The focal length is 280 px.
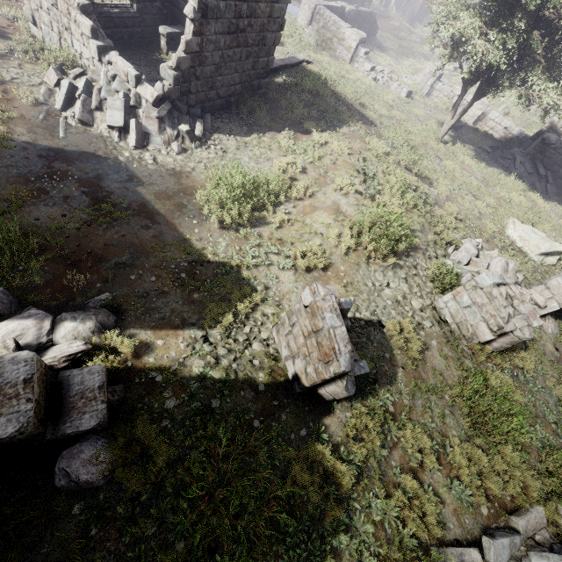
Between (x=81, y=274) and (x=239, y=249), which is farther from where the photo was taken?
(x=239, y=249)

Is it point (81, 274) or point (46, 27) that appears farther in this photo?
point (46, 27)

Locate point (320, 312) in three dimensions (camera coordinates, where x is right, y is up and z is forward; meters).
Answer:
(0.56, -0.45, 4.05)

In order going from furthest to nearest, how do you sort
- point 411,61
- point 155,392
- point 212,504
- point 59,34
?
point 411,61 > point 59,34 > point 155,392 > point 212,504

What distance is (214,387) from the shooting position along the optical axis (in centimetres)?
468

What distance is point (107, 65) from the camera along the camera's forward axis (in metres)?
8.79

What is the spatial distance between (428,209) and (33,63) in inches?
543

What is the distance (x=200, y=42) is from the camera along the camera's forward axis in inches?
334

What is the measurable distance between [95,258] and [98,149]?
389 cm

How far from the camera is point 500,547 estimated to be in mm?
4090

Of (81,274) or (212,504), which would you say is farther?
(81,274)

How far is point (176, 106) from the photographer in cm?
925

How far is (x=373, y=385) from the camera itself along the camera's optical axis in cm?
547

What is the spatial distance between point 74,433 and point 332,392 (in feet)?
11.7

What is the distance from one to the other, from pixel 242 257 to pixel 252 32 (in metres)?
8.56

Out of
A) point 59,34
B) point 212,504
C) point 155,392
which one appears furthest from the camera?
point 59,34

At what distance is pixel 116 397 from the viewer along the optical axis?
13.4ft

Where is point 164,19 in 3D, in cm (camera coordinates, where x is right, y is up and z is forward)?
(-528, 1185, 1275)

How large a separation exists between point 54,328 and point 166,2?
50.0 ft

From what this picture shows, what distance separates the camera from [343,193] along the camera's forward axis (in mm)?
8961

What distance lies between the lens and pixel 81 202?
644 centimetres

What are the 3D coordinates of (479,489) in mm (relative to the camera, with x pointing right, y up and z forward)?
(3232, -3404, 4586)

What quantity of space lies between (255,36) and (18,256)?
10329mm
